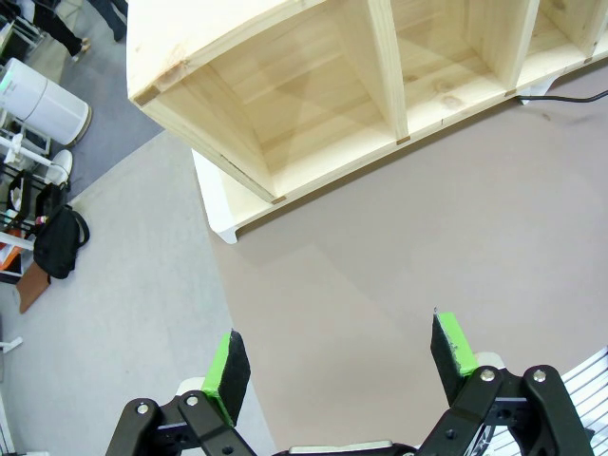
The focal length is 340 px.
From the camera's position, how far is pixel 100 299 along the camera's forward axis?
1691 mm

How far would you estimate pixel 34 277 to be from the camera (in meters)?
1.927

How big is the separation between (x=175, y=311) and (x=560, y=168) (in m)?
1.559

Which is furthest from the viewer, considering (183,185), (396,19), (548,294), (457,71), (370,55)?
(183,185)

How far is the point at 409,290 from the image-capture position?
45.5cm

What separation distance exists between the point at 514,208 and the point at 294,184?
1.047 feet

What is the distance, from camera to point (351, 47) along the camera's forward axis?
1.308 ft

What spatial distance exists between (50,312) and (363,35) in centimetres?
244.1

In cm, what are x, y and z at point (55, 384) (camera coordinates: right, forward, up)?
(-164.6, 170.1, -100.2)

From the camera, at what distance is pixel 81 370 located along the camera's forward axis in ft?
5.382

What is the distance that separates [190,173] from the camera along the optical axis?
65.34 inches

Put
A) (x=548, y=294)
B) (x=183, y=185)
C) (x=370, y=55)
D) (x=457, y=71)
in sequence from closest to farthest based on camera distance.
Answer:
(x=370, y=55)
(x=548, y=294)
(x=457, y=71)
(x=183, y=185)

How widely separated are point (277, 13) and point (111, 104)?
2.407 meters

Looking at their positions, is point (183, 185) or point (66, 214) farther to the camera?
point (66, 214)

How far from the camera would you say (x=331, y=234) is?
0.508m

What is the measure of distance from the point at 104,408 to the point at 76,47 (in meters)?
2.989

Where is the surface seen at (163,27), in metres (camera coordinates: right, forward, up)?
(-0.117, 0.236, 0.173)

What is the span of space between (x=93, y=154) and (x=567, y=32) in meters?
2.474

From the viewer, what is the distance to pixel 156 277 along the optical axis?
1594 millimetres

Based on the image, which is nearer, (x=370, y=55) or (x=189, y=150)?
(x=370, y=55)

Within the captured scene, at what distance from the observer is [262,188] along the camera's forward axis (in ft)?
1.418

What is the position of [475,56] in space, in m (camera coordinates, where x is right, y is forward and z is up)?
(0.257, 0.424, 0.264)
